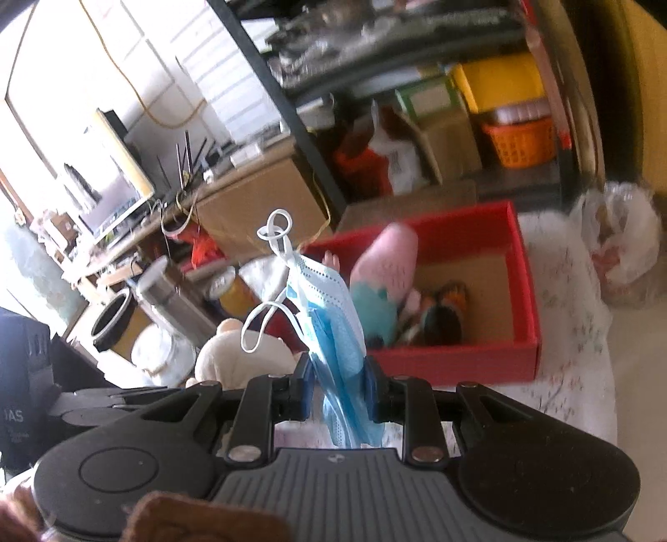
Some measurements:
The distance of the surface at column 109, row 126 from the surface at column 153, row 243 is about 55 cm.
Along the camera's viewing axis, the surface at column 426, row 200 is 52 cm out.
In the comparison between the surface at column 343, row 229 and the surface at column 543, row 295, the closer to the camera is the surface at column 543, row 295.
The distance of the surface at column 343, row 229 from the surface at column 543, row 295 is about 38 cm.
The depth of the surface at column 109, row 126 is 87 cm.
